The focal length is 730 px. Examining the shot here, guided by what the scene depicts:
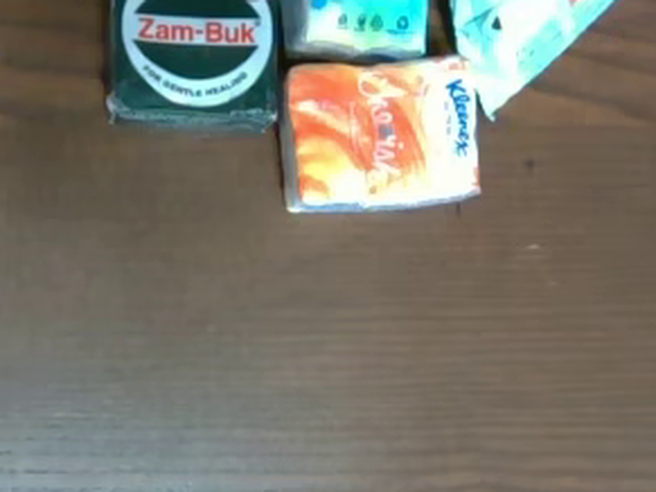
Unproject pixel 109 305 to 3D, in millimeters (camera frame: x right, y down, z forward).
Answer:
(-87, 23, 280)

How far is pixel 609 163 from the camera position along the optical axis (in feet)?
1.144

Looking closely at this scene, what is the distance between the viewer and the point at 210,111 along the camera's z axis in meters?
0.273

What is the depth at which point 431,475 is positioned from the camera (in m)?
0.317

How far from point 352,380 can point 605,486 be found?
127mm

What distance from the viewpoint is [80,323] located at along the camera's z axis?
10.89 inches

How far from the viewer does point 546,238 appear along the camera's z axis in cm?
33.8

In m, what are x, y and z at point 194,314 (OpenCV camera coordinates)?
(-0.054, 0.028, 0.290)

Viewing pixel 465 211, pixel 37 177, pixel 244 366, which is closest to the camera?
pixel 37 177

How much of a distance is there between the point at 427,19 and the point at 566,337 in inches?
5.83

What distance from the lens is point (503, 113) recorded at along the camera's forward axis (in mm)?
335

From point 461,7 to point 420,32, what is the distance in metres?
0.019

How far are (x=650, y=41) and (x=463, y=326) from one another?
0.151 metres

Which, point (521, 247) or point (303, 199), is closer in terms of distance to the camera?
point (303, 199)

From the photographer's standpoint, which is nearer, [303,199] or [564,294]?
[303,199]

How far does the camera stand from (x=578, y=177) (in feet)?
1.128

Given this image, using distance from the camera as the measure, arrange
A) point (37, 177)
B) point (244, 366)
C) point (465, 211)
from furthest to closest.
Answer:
point (465, 211)
point (244, 366)
point (37, 177)

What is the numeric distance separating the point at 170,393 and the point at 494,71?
0.179m

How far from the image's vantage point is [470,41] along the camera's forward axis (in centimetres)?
30.0

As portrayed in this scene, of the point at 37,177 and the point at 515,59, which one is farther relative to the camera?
the point at 515,59

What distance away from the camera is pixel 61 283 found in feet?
0.904

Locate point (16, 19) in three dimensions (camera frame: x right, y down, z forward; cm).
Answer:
(-12.1, -8.9, 27.6)

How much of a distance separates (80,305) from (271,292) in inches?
3.06
